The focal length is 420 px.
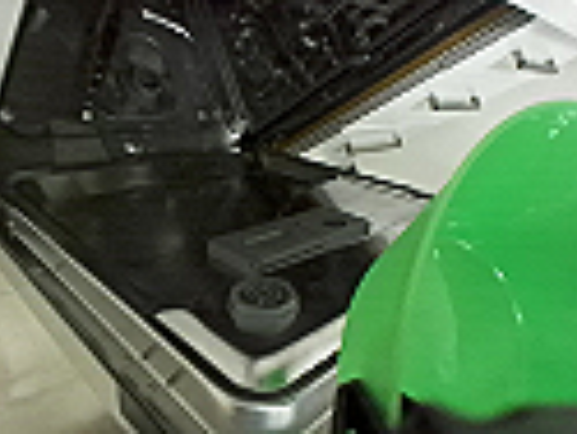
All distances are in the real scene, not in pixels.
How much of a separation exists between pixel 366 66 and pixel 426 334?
0.674m

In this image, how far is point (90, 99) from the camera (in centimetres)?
79.7

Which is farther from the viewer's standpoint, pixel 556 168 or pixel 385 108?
pixel 385 108

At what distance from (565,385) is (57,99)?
0.844 meters

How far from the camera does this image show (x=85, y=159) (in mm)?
760

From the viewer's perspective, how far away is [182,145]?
3.004ft

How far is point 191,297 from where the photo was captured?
1.082 feet

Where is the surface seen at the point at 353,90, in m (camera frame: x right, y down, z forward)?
(0.123, -0.242, 0.797)

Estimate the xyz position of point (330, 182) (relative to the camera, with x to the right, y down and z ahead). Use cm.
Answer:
(7.7, -6.4, 77.5)

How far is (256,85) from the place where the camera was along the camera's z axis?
940mm

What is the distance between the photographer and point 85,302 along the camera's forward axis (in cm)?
36.8

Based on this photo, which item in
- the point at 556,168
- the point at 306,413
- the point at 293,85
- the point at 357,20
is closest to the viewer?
the point at 556,168

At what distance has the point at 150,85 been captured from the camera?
904 mm

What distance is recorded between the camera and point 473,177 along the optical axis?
16.4 centimetres

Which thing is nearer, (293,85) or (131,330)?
(131,330)

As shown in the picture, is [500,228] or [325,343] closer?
[500,228]

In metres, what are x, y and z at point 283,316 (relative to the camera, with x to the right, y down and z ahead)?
(-0.003, 0.069, 0.291)

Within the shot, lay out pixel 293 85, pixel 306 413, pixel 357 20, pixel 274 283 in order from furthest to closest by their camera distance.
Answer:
pixel 293 85, pixel 357 20, pixel 274 283, pixel 306 413

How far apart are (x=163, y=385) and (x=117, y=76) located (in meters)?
0.748

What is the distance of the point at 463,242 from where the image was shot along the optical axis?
0.194 meters

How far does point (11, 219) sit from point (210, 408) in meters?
0.405

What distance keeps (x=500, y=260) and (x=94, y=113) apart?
2.601 ft

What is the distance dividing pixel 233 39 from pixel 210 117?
18.3cm
